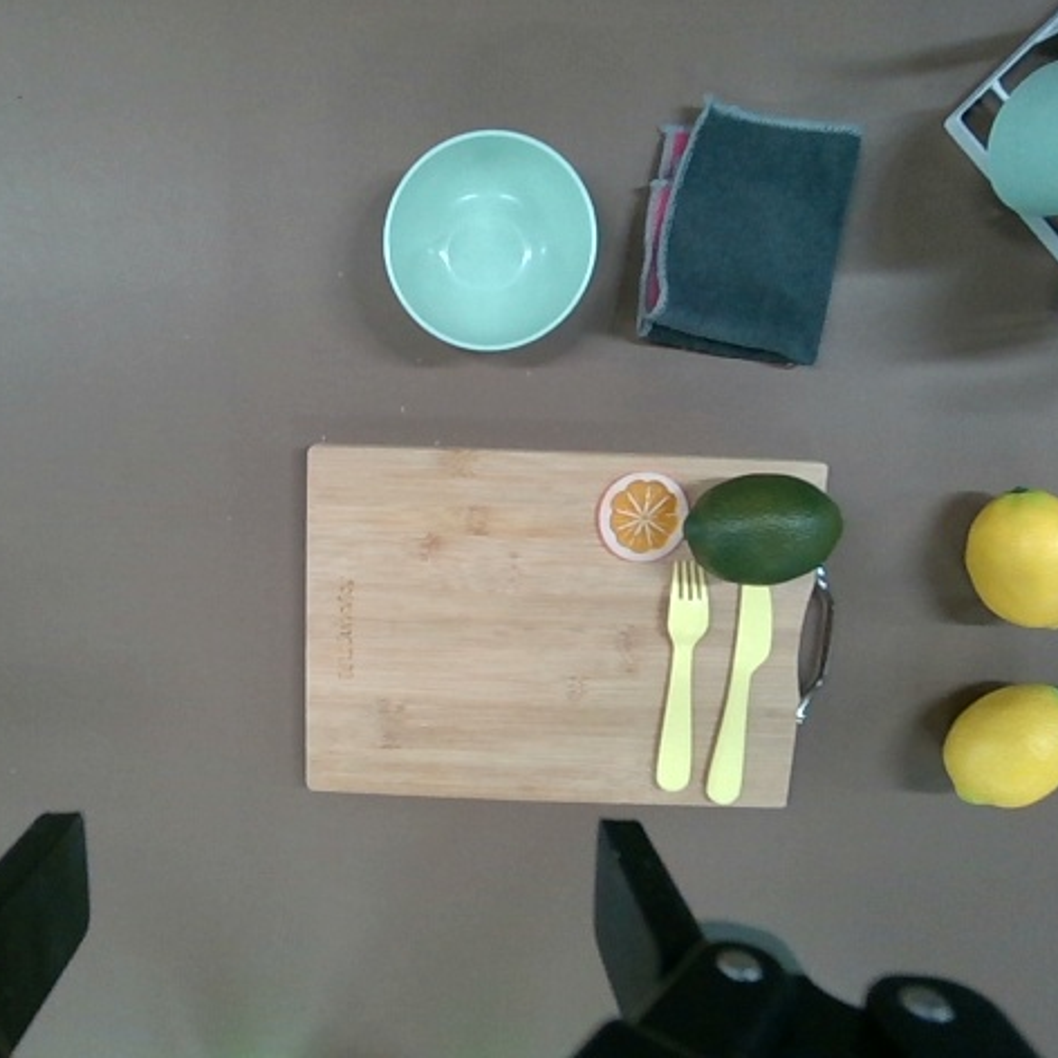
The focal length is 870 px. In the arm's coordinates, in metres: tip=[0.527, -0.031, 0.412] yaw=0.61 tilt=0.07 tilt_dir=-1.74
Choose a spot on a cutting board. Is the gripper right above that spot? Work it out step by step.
Cutting board: at (548, 622)
Where the gripper would land: (412, 516)
Gap right in the image ~ 0.088 m
Gap up in the image ~ -0.070 m
Image right, in the arm's axes = (cos(yaw), sin(yaw)) = (cos(0.61), sin(0.61)) = (0.820, 0.573)
Image up, in the arm's axes = (-sin(yaw), cos(yaw)) = (-0.573, 0.820)
Move = gap right * image right + gap up * image up = 0.088 * (0.820, 0.573) + (-0.070) * (-0.573, 0.820) = (0.112, -0.007) m
Target = tip + move = (0.527, -0.031) + (0.112, -0.007) = (0.639, -0.038) m
Distance to move = sqrt(0.112**2 + (-0.007)**2) = 0.112 m
Lined up (within 0.02 m)? 0.112 >= 0.02, so no
